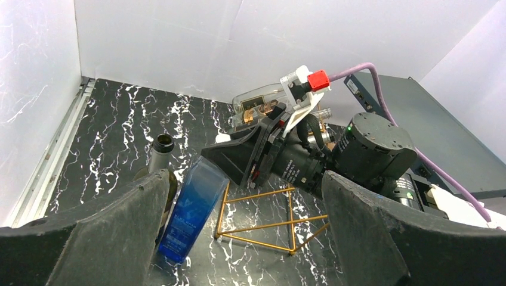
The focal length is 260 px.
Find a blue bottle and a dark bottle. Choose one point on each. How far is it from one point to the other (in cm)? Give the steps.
Blue bottle: at (203, 189), depth ≈ 37.9 cm
Dark bottle: at (162, 147), depth ≈ 34.8 cm
Gap across the image ≈ 7.9 cm
Depth gap = 37.9 - 34.8 = 3.1 cm
Straight-line distance = √(gap across the image² + depth gap²) = √(7.9² + 3.1²) = 8.5 cm
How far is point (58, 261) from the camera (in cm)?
6.3
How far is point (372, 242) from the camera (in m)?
0.091
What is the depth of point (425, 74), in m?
1.017
